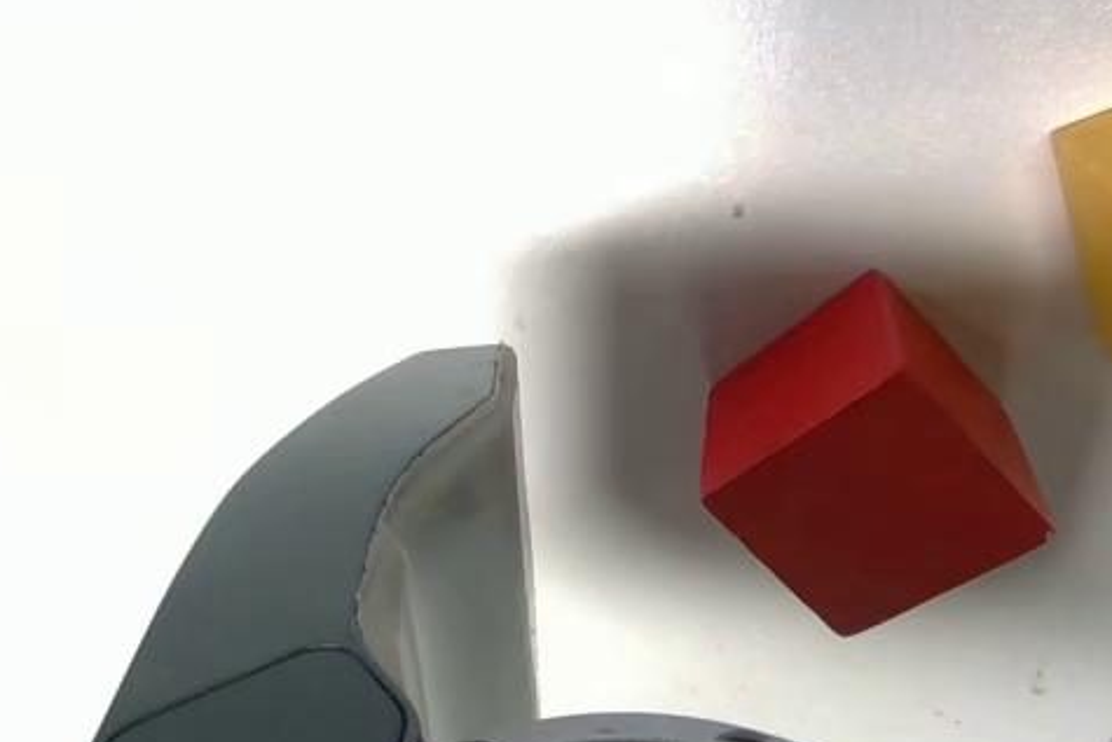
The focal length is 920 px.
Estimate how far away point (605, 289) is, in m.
0.181
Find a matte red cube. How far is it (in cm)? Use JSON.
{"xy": [869, 471], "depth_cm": 14.4}
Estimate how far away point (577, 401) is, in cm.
19.6
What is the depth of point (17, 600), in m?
0.280
